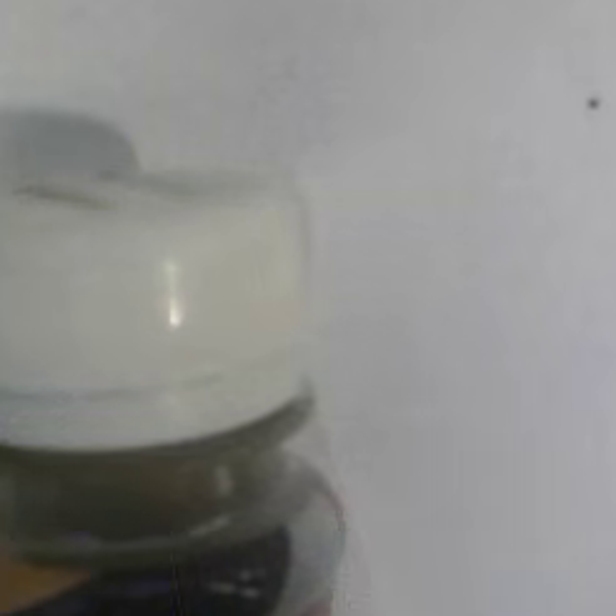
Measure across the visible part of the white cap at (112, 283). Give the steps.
Physical size ≈ 2.2 cm
Opposite edges: (112, 179), (112, 449)
Apparent size = 449 - 179 = 270 px
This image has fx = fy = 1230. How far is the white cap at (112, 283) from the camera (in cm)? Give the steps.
Depth = focal length × physical size / apparent size = 1230 × 2.2 / 270 = 10.0 cm
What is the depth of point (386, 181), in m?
0.130
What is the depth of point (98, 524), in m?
0.097
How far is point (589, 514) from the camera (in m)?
0.149
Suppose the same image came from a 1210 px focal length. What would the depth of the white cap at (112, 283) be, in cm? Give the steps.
Depth = focal length × physical size / apparent size = 1210 × 2.2 / 270 = 9.9 cm
